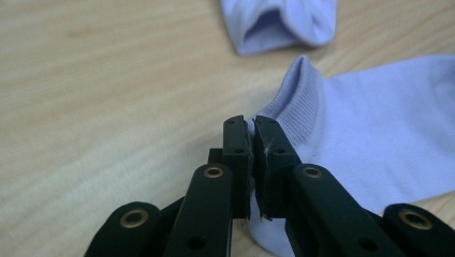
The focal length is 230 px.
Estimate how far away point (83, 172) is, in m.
0.118
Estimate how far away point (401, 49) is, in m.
0.173
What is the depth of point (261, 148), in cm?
8.4
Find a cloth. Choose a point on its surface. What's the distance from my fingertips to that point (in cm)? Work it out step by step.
Where the fingertips would meet: pixel (248, 141), depth ~ 11.2 cm
Cloth: pixel (269, 24), depth ~ 15.5 cm
Ahead = object depth - fingertip depth = 15.5 - 11.2 = 4.3 cm
Right of the fingertips ~ 1.8 cm
Down from the fingertips ~ -7.7 cm
Distance = sqrt(ahead**2 + right**2 + down**2) = sqrt(4.3**2 + 1.8**2 + (-7.7)**2) = 9.0 cm
